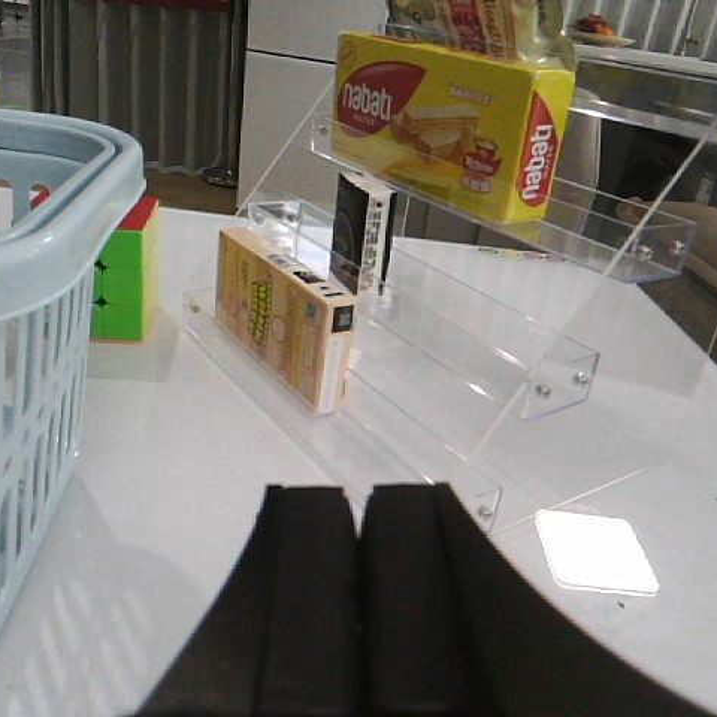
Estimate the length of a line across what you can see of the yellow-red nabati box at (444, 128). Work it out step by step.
Real span ≈ 9.2 cm
Opposite edges: (432, 194), (459, 49)
Span in pixels = √((459 − 432)² + (194 − 49)²) = 147 px
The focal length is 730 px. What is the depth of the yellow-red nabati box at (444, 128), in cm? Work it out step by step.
Distance = focal length × real span / span in pixels = 730 × 9.2 / 147 = 45.7 cm
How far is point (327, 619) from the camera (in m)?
0.082
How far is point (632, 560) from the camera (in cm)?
41.1
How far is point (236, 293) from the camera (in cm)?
55.6
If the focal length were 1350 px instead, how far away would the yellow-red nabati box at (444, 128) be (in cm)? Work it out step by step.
Distance = focal length × real span / span in pixels = 1350 × 9.2 / 147 = 84.5 cm
